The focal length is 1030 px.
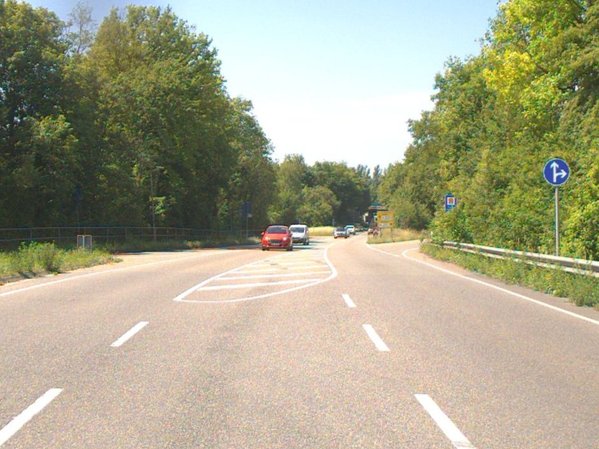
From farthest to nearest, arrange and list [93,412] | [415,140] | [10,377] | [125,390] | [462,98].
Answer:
[415,140]
[462,98]
[10,377]
[125,390]
[93,412]

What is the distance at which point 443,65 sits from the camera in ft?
187

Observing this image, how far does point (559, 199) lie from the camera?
27.6 metres

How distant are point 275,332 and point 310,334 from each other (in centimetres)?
49

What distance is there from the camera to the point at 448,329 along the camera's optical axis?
14.3 metres

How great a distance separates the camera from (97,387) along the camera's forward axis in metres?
9.07

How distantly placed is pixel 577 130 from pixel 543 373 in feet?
70.3

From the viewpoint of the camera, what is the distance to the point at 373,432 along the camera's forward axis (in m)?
7.28

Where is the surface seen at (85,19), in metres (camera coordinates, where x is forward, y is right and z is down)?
(63.03, -13.19, -12.04)

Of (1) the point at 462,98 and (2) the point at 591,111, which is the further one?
(1) the point at 462,98

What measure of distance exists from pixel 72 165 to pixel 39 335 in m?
43.2

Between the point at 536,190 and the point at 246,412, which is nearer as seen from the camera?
the point at 246,412

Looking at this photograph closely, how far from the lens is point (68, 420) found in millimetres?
7633

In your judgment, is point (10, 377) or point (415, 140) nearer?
point (10, 377)

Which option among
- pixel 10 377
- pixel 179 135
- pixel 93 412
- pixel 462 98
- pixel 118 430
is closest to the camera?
pixel 118 430

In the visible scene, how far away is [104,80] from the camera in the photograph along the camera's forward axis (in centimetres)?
6431

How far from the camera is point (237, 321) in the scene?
15.0 m

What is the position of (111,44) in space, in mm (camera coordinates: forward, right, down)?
(69366, -12763, -11636)

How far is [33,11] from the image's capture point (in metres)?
62.3

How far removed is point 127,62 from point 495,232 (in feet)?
119

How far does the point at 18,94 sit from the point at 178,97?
12.9m

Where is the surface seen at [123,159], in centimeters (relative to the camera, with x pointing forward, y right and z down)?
(6468, -1107, -391)

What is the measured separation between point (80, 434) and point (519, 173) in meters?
28.4
